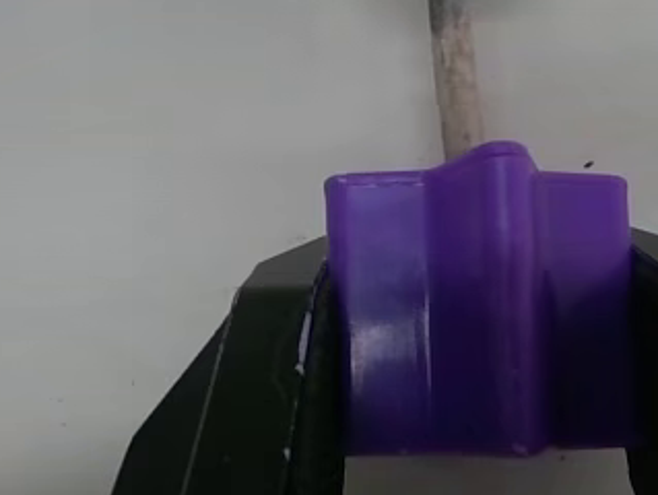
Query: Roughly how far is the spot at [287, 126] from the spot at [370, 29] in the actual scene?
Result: About 1.9cm apart.
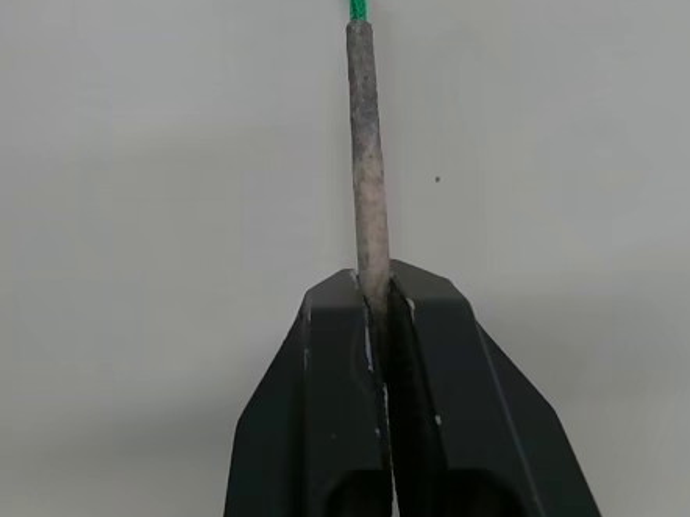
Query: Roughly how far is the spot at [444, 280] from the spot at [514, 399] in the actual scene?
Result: About 2.1cm apart.
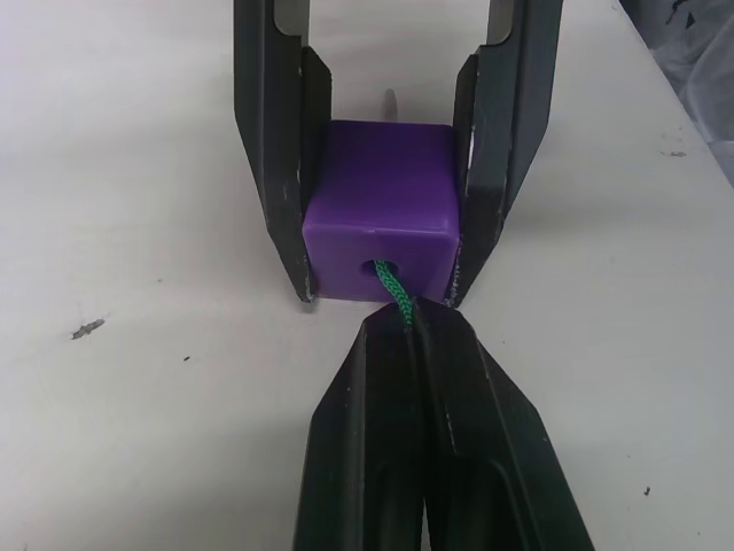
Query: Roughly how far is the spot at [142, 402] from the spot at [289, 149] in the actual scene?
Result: About 6.2cm apart.
